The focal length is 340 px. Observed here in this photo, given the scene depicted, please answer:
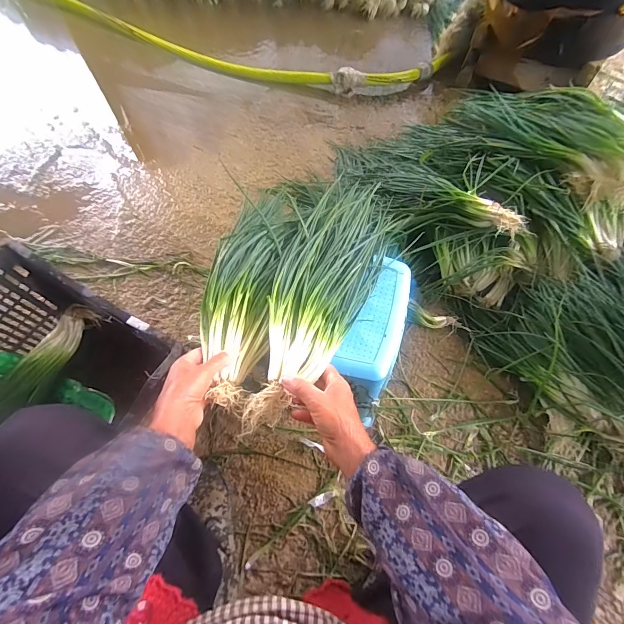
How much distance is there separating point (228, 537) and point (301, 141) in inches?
39.79

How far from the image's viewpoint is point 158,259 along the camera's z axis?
84.6 centimetres

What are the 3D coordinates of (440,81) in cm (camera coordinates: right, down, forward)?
(46.7, -83.2, 124.7)

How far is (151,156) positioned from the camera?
97.7 centimetres

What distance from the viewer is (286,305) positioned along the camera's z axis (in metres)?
0.469

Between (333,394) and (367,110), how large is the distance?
3.375 ft

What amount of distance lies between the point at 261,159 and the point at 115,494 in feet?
3.038

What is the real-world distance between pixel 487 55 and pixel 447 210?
72.4cm

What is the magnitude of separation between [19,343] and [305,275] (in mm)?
622

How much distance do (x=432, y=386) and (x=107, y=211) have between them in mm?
918

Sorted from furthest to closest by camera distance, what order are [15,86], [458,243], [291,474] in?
[15,86]
[458,243]
[291,474]

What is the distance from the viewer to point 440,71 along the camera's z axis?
3.989 ft

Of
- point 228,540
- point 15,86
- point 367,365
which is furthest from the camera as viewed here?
point 15,86

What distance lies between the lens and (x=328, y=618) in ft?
1.029

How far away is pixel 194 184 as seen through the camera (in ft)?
3.126

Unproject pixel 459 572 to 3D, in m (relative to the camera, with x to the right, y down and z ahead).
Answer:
(0.115, 0.203, 0.268)

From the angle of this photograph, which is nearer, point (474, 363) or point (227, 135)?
point (474, 363)

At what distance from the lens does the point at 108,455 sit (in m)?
0.312

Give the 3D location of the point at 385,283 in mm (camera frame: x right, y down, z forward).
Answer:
(114, -44, 533)

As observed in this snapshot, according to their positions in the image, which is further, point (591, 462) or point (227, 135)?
point (227, 135)

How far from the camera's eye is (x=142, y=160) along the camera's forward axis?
0.973 meters

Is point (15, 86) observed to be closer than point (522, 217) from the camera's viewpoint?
No

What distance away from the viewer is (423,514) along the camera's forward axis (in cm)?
30.1
